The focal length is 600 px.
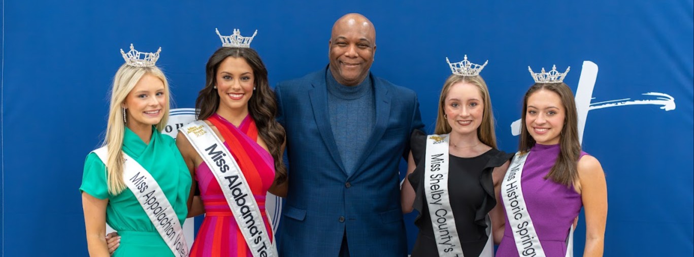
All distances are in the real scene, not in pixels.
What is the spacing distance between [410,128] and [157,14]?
147 cm

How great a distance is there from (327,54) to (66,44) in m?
1.37

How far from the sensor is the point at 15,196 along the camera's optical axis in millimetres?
3209

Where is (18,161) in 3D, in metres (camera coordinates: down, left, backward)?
(0.17, 1.75, -3.19)

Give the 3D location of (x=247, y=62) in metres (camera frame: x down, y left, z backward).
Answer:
(-0.28, 0.43, -2.58)

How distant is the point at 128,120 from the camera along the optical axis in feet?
7.77

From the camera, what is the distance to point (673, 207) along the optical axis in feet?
10.5

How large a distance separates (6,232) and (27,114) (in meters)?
0.65

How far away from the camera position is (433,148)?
2623 millimetres

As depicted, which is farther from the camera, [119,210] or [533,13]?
[533,13]

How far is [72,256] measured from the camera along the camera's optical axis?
323 cm

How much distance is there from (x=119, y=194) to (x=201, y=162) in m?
0.37

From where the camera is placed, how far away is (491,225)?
2.61m

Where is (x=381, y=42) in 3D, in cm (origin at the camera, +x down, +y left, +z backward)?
(-45, -18, -318)

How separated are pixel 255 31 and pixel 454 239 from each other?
1325mm

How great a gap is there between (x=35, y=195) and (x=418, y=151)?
6.79 feet

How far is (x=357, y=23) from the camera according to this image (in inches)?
106

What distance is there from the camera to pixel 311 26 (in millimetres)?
3176

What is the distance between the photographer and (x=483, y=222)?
251 centimetres

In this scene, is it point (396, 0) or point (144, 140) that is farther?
point (396, 0)
